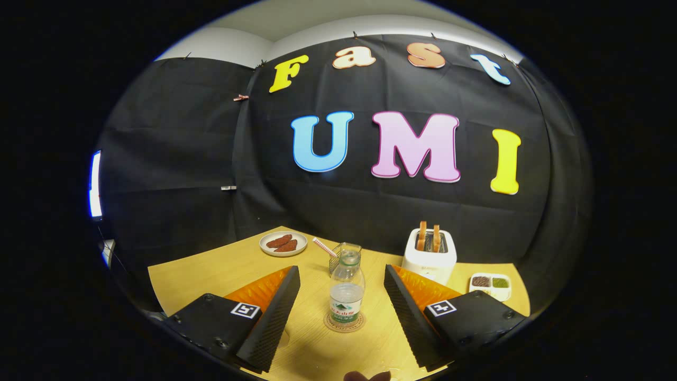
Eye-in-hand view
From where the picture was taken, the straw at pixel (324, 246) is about 42 cm away.
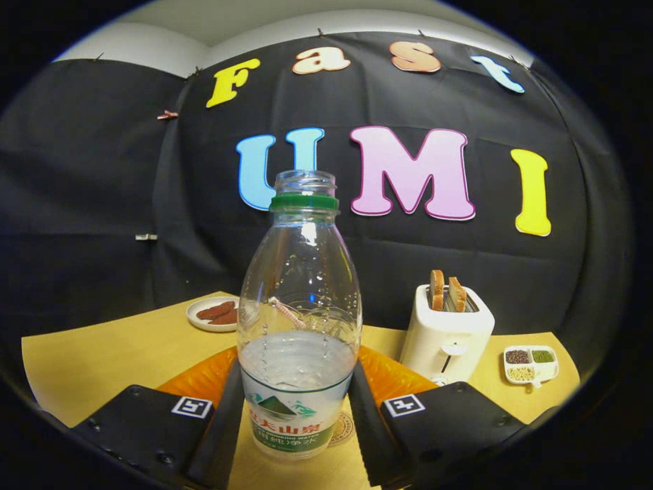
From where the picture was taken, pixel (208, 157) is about 79 cm away.
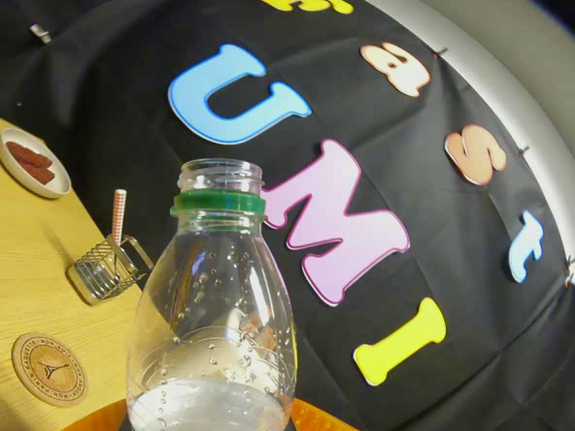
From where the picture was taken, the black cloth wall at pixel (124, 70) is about 73 cm away.
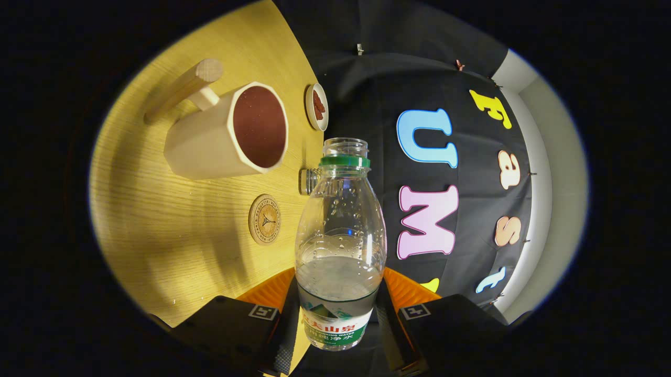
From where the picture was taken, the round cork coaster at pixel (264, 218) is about 28 cm away.
